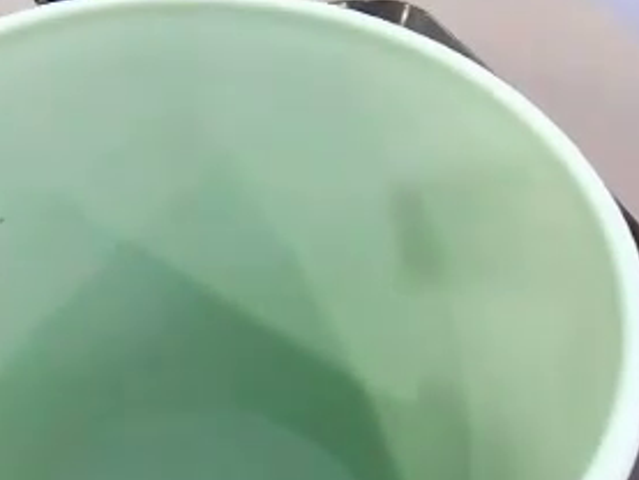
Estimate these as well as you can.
The cup near x=183, y=321 — depth?
Around 15 centimetres.

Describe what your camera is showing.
It is a blurry close-up looking into a pale green, round-rimmed container with darker green shadows inside, with dark objects and a greyish-pink surface partly visible beyond the rim.

What is the depth value of point x=107, y=471?
Roughly 16 centimetres.

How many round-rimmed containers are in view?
Just one

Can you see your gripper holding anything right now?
I can't tell, because the inside of a pale green container fills most of the view and no grip is clearly visible.

